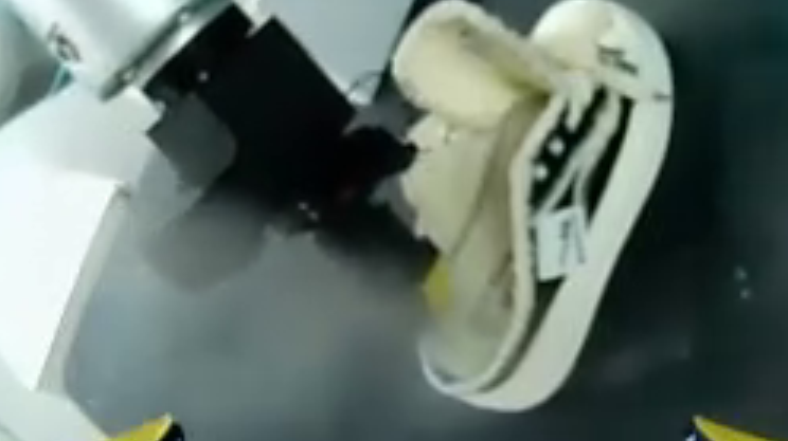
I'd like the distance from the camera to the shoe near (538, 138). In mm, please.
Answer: 333 millimetres
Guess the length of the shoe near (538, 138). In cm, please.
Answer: 18.9 centimetres
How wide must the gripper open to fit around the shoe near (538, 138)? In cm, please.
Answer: 13.5 centimetres
